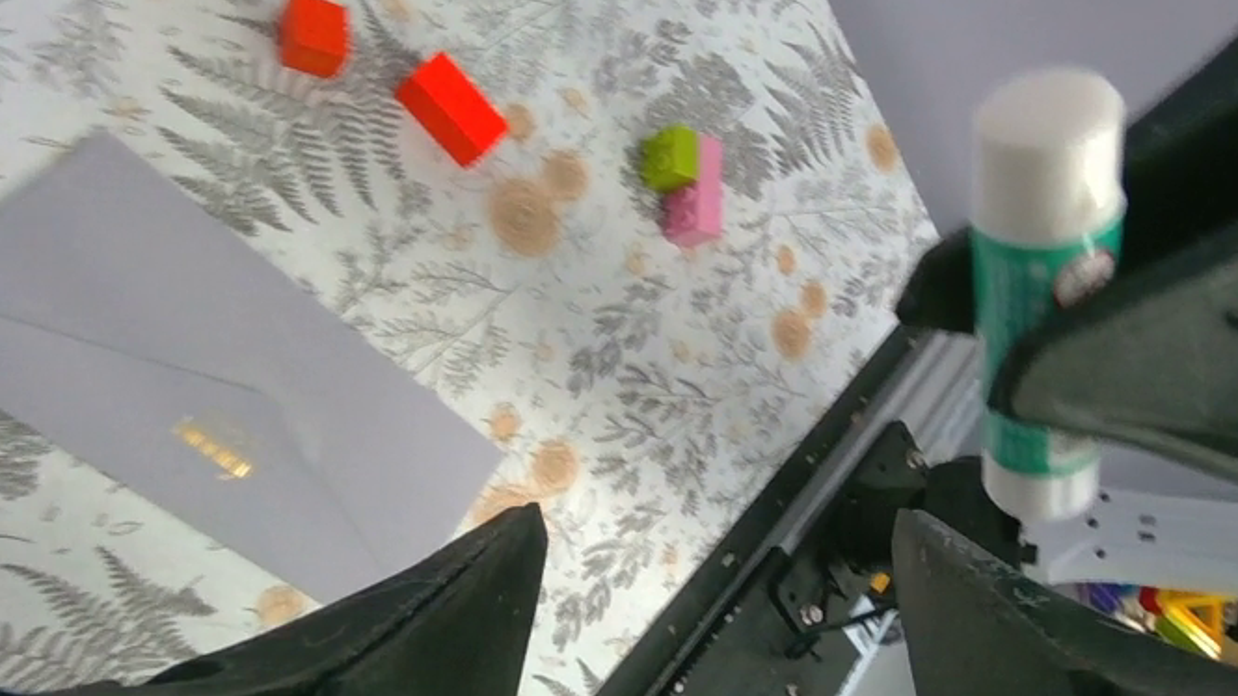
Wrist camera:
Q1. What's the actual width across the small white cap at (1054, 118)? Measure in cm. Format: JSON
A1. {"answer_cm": 1.8}

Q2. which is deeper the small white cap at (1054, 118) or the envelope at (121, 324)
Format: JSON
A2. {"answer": "envelope"}

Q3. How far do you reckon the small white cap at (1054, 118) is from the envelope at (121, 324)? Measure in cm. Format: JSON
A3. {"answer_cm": 36.4}

